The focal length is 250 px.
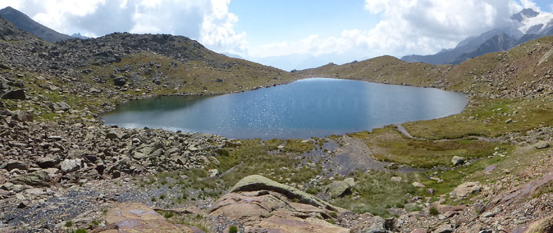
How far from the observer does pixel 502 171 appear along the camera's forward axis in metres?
27.1

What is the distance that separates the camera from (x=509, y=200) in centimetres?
1473

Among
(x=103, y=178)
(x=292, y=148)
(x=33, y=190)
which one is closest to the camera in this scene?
(x=33, y=190)

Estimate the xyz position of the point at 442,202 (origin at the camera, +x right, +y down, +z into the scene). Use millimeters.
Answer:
(15167, 7916, 23250)

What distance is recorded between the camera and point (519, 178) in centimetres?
2028

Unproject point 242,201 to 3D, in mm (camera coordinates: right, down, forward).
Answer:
(-2848, 7224, 21562)

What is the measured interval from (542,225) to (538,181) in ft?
22.3

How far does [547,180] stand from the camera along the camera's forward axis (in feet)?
44.7

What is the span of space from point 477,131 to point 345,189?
149ft

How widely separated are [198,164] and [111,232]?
91.4 ft

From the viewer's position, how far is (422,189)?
30484mm

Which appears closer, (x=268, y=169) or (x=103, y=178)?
(x=103, y=178)

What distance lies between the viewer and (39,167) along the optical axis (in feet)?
91.9

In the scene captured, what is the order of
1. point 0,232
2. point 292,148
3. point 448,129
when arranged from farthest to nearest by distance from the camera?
1. point 448,129
2. point 292,148
3. point 0,232

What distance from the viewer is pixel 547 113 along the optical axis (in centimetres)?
5900

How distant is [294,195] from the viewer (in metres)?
24.8

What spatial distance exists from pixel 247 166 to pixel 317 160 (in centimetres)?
1338

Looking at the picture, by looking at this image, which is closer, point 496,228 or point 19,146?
point 496,228

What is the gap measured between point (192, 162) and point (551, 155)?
43.4 m

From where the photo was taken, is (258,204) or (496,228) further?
(258,204)

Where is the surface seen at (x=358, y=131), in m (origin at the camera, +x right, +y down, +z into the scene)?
(23.38, 4.34, 72.44)

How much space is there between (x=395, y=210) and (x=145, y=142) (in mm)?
40625

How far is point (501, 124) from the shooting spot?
60500 millimetres
